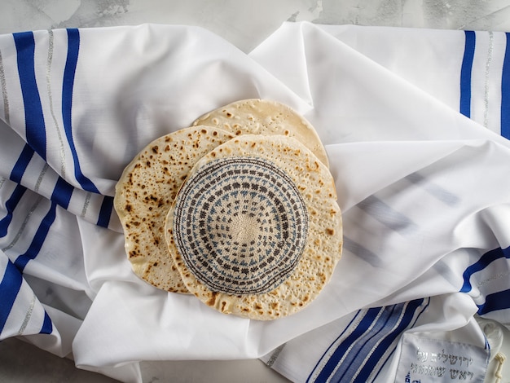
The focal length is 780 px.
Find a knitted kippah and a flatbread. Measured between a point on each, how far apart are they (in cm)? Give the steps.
Knitted kippah: pixel (239, 225), depth ~ 95.4 cm
Flatbread: pixel (257, 227), depth ~ 95.5 cm
Difference in the image plane ~ 2.1 cm
Depth difference = 95.5 - 95.4 = 0.1 cm
Total distance = sqrt(difference in the image plane**2 + depth difference**2) = sqrt(2.1**2 + 0.1**2) = 2.1 cm
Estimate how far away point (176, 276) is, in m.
0.984
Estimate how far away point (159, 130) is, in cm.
98.9
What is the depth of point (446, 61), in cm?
106.1
